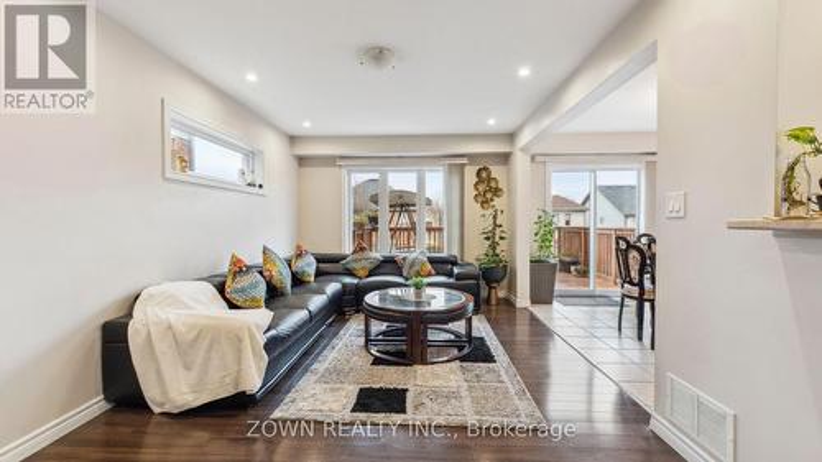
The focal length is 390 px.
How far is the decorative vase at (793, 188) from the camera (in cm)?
134.1
